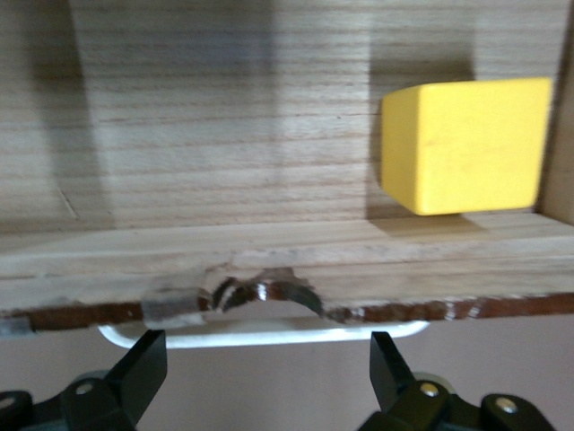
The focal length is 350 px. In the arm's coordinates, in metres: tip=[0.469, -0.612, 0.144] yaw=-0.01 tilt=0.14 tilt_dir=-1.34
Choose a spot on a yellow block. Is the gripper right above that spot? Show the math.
Yellow block: pixel (463, 143)
Where the gripper would land: (268, 340)
Offset right in the image: about 0.077 m
Offset up in the image: about 0.095 m
Image right, in the arm's axes = (cos(yaw), sin(yaw)) = (cos(-0.01), sin(-0.01)) = (1.000, -0.010)
Image up, in the arm's axes = (-sin(yaw), cos(yaw)) = (0.010, 1.000)
Move = offset right * image right + offset up * image up = 0.077 * (1.000, -0.010) + 0.095 * (0.010, 1.000) = (0.078, 0.094) m
Target = tip + move = (0.469, -0.612) + (0.078, 0.094) = (0.547, -0.518) m
Length of the move = sqrt(0.078^2 + 0.094^2) = 0.122 m
Lined up (within 0.02 m)? 0.122 >= 0.02, so no
